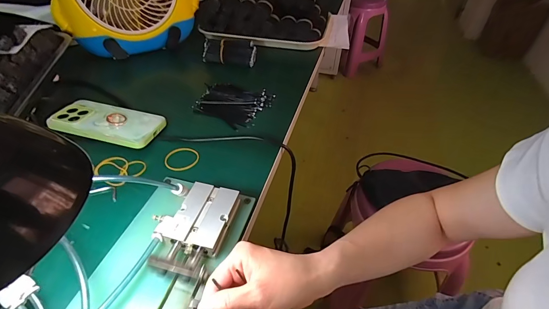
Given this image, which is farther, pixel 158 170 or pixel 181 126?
pixel 181 126

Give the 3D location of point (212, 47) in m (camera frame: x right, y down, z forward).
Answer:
(-0.127, -0.220, 0.623)

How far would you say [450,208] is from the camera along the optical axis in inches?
13.57

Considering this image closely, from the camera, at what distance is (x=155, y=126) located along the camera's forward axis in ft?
1.465

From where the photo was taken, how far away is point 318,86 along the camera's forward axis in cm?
198.0

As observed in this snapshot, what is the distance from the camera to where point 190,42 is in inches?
26.89

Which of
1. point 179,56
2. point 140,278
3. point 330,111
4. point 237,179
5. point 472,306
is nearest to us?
point 140,278

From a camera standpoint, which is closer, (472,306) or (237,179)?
(237,179)

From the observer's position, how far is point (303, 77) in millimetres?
754

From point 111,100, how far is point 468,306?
25.90 inches

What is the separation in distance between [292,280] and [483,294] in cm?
36.6

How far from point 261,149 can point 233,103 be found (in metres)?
0.118

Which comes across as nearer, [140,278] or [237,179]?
[140,278]

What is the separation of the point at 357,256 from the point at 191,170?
0.235m

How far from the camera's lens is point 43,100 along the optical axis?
1.658 ft

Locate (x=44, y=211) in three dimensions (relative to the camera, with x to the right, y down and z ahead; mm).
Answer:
(-129, 32, 170)

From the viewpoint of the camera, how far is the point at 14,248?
15.1 cm

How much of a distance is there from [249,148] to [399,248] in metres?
0.229

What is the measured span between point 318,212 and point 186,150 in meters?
0.980

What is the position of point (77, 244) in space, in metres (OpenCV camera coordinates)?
(-0.211, 0.096, 0.325)

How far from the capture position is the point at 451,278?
2.405 feet

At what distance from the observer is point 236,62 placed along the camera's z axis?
615 mm

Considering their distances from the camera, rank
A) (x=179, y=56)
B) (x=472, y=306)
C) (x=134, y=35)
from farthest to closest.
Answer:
(x=179, y=56) → (x=134, y=35) → (x=472, y=306)
